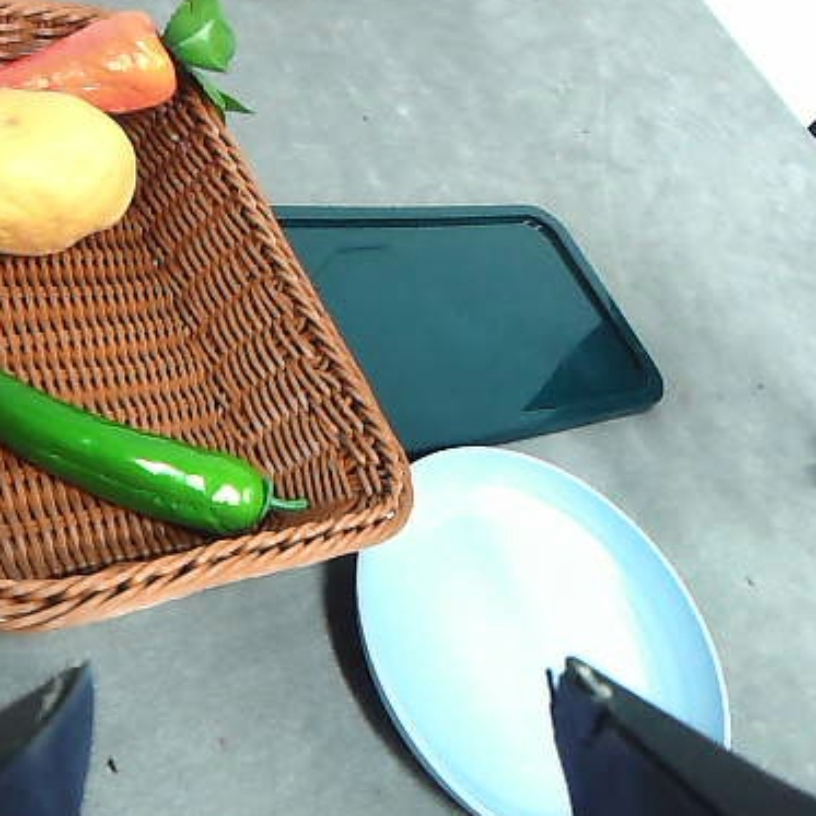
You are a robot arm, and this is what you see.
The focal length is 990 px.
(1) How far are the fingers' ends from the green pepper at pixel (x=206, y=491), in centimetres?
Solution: 24.2 cm
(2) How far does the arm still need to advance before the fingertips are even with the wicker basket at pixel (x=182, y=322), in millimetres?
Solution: 343 mm
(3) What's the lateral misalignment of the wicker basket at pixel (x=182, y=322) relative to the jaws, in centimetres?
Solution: 6.7 cm to the left
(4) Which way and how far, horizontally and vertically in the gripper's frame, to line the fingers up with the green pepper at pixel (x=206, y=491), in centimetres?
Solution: 4.5 cm to the left and 5.7 cm down
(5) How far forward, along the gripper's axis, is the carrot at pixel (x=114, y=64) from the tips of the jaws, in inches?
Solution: 14.4 in
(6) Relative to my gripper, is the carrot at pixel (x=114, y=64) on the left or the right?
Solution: left
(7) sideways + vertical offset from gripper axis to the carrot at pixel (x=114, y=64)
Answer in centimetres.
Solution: 9.4 cm to the left and 9.5 cm up
